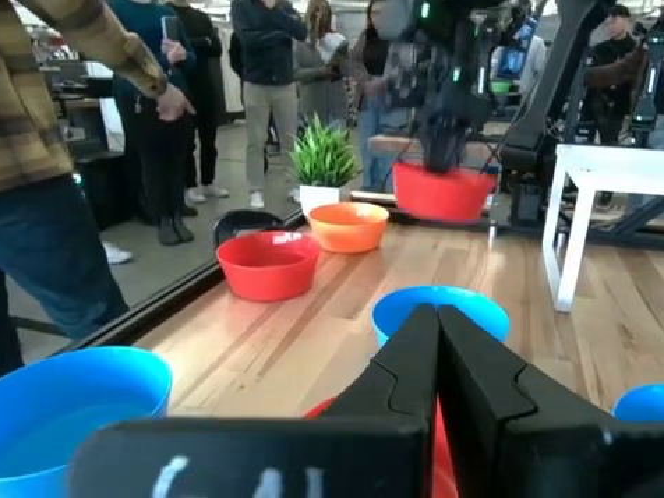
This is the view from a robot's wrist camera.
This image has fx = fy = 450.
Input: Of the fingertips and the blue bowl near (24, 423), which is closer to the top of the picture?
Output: the fingertips
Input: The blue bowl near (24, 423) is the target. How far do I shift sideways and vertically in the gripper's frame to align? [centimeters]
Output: left 26.8, down 15.9
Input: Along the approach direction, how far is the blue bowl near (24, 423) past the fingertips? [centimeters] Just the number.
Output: 15.0
